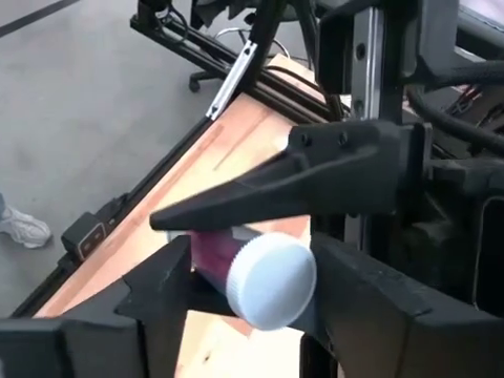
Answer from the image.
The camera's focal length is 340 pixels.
From the fingertips, the distance to the white cap comes to 2 cm.
